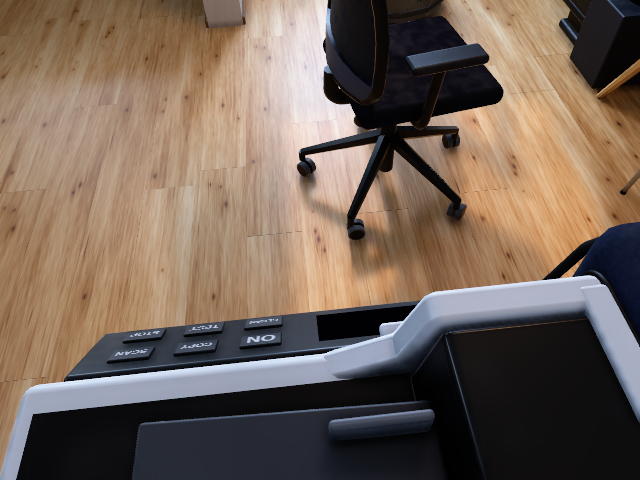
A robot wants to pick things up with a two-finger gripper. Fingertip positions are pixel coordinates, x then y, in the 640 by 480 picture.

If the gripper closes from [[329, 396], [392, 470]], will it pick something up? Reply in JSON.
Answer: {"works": true}

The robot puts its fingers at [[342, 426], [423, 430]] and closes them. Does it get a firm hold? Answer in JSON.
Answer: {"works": false, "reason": "too_narrow"}

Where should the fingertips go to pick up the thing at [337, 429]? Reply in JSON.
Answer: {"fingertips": [[373, 405], [381, 454]]}

